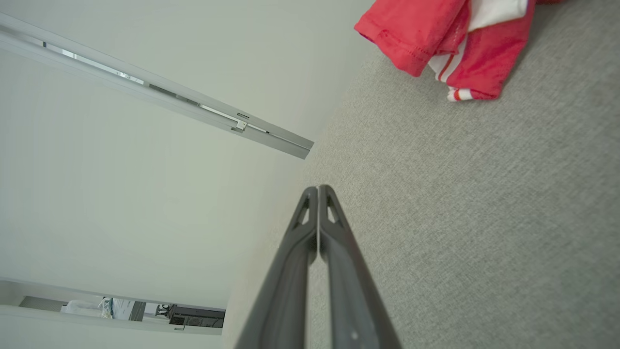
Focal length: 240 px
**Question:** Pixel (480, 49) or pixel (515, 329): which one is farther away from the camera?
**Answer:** Pixel (480, 49)

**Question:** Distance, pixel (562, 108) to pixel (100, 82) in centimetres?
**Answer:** 88.0 cm

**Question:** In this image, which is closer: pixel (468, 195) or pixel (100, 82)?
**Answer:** Pixel (468, 195)

